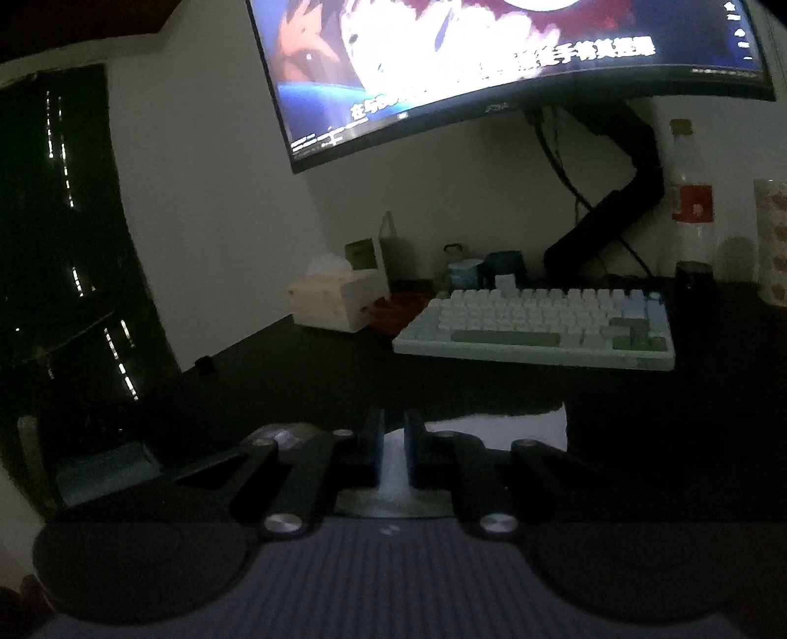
- 1.3 inches wide hole, the tissue box seen at [334, 303] pass or not
(Y/N)
= N
- Which has the lower depth value, the white keyboard seen at [599, 329] or the tissue box seen at [334, 303]?
= white keyboard
- Distance of the white keyboard seen at [599, 329] relative to the tissue box seen at [334, 303] (inches)? Number only.
= 13.8
